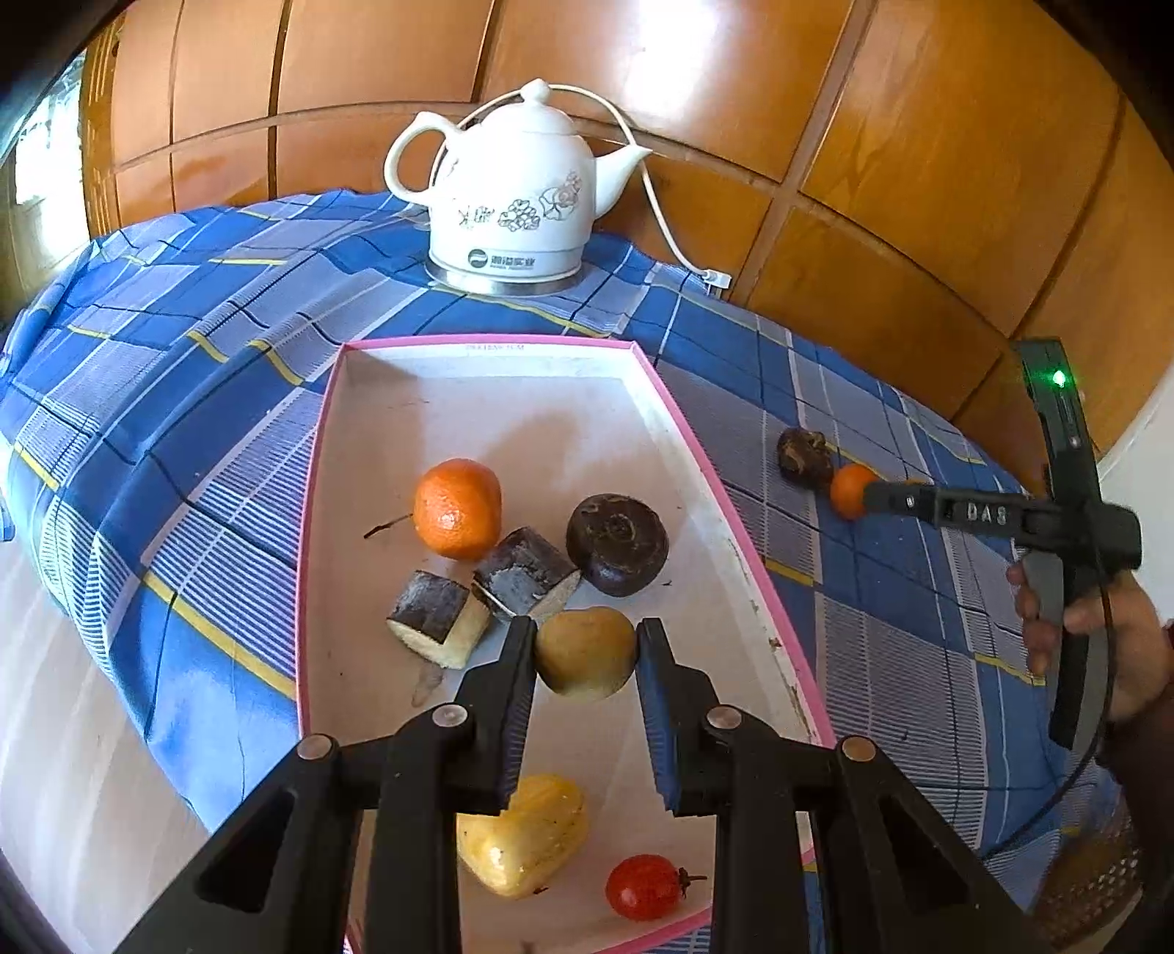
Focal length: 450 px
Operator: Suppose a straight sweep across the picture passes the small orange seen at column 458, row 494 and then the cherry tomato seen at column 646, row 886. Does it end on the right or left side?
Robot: right
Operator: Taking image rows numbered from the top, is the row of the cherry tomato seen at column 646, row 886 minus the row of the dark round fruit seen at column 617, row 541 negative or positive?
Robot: positive
